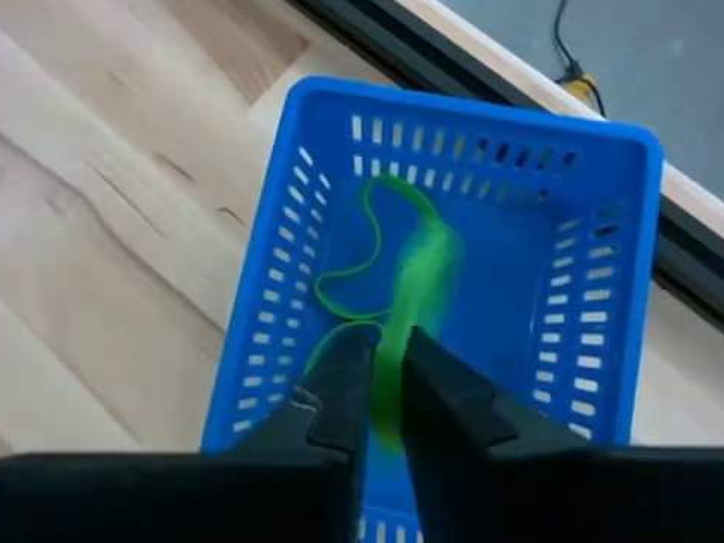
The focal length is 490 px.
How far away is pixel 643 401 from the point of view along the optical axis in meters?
0.19

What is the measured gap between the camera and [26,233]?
210 millimetres

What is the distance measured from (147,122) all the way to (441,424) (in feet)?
0.65

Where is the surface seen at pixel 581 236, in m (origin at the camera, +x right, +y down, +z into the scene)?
(0.077, -0.012, 0.175)

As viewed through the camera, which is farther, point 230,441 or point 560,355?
point 560,355

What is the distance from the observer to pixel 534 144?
153mm

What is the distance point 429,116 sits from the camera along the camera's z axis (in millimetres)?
152

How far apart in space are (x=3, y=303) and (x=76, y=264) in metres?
0.04

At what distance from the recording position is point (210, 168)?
0.21 m

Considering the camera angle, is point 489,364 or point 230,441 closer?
point 230,441

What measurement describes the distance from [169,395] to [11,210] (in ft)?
0.37

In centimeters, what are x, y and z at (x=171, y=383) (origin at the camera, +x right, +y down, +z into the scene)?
(-7.8, 4.6, 19.7)

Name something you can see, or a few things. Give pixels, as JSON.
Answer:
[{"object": "green rubber band", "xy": [391, 287]}]

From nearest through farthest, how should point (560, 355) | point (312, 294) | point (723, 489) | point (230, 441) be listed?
point (723, 489), point (230, 441), point (560, 355), point (312, 294)

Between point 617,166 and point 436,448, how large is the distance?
0.11 metres

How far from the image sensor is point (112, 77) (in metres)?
0.22

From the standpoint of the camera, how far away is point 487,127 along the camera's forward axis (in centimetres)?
15.1

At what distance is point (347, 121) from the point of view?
0.528 ft
